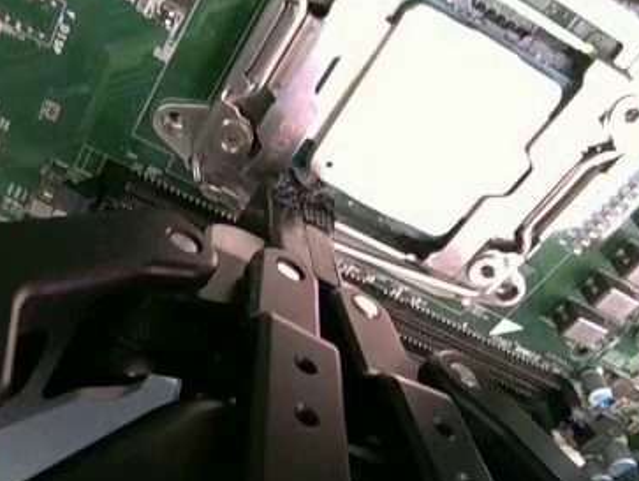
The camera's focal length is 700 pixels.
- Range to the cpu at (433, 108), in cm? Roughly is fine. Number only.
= 15
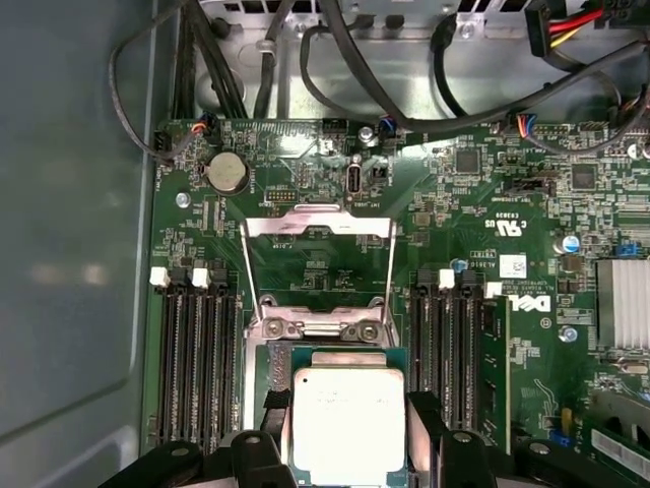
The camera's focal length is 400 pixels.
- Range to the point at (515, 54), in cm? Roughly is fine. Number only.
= 22
